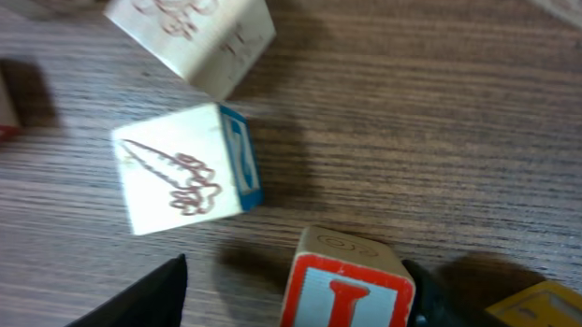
What's the depth to pixel (544,50)? I need it in meters. Round it. -> 0.10
quick check: pixel (131,166) or pixel (429,95) closer to cam? -> pixel (131,166)
How far does the camera sit from pixel (490,177)? I need it in meters. Round it. -> 0.10
I want to know how far pixel (306,173) is from the camera. I need it in meters. Round it. -> 0.11
Say how far pixel (429,95) is from pixel (538,71). I need it in meters. Round it. -> 0.04
0.16 m — is pixel (538,71) closer than that to the camera? -> yep
Is pixel (275,230) in excess of 0.06 m from the lens? -> yep
